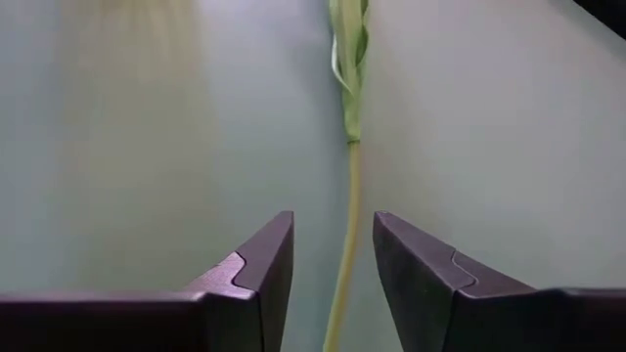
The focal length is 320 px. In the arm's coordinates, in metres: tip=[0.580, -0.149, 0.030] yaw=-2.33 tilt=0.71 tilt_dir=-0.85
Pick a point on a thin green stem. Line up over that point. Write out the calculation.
Thin green stem: pixel (354, 196)
Spot straight below the gripper: (332, 237)
Gap right in the image: about 0.010 m
Gap up in the image: about 0.018 m
Image right, in the arm's axes = (cos(yaw), sin(yaw)) = (cos(-2.33), sin(-2.33)) = (-0.688, -0.725)
Image up, in the arm's axes = (-sin(yaw), cos(yaw)) = (0.725, -0.688)
Move = gap right * image right + gap up * image up = 0.010 * (-0.688, -0.725) + 0.018 * (0.725, -0.688) = (0.006, -0.020) m
Target = tip + move = (0.580, -0.149) + (0.006, -0.020) = (0.586, -0.169) m
Length of the move = sqrt(0.006^2 + (-0.020)^2) = 0.021 m
Lined up before the move (within 0.02 m)? 0.021 >= 0.02, so no
